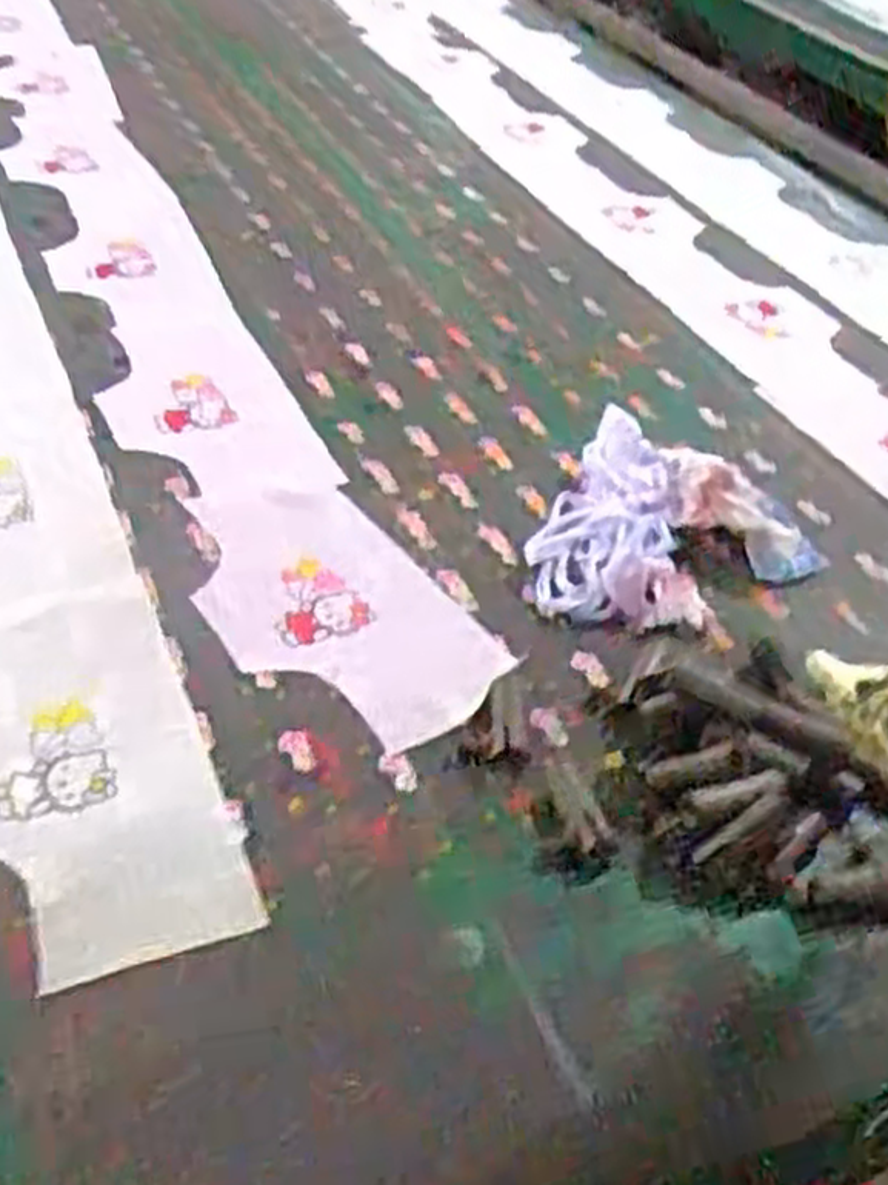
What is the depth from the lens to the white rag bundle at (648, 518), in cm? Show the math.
Opposite edges: (595, 432), (823, 567)
Actual size across the line of sight ≈ 19.6 cm
Apparent size = √((823 − 595)² + (567 − 432)²) = 265 px
Focal length ≈ 1210 px
Distance = focal length × actual size ÷ apparent size = 1210 × 19.6 ÷ 265 = 89.5 cm
